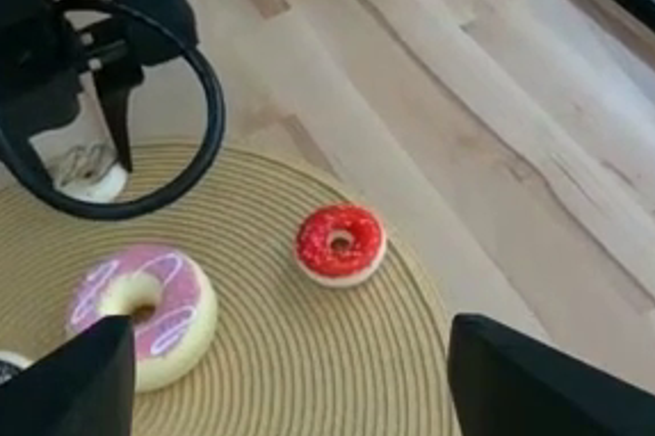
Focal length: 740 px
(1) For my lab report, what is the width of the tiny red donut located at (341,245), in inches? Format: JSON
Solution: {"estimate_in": 1.9}
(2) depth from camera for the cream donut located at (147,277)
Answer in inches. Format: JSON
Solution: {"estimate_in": 15.9}
